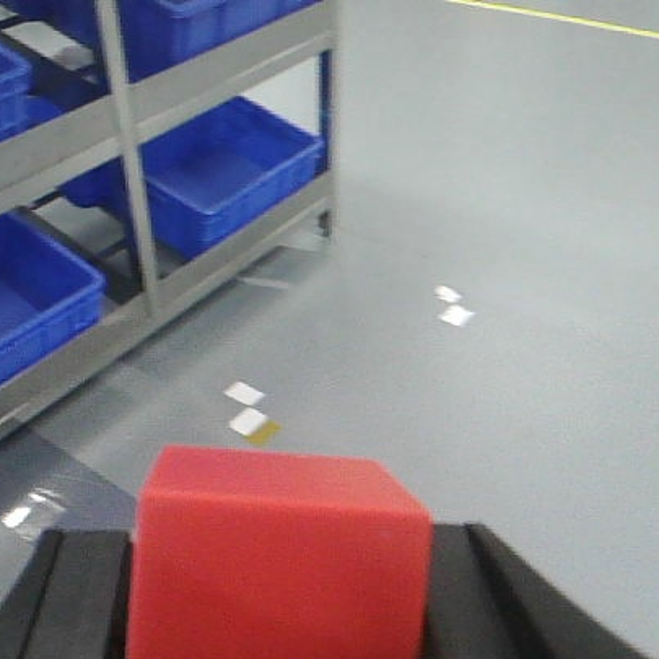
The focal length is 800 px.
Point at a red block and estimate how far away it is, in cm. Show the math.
Location: (282, 565)
Endpoints: (131, 610), (420, 631)
Size in the image = sqrt((420 - 131)**2 + (631 - 610)**2) = 290 px
True size ~ 3.4 cm
Depth = focal length * true size / size in the image = 800 * 3.4 / 290 = 9.4 cm
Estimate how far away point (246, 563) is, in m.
0.093
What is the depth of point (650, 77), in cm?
260.2
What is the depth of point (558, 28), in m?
3.020
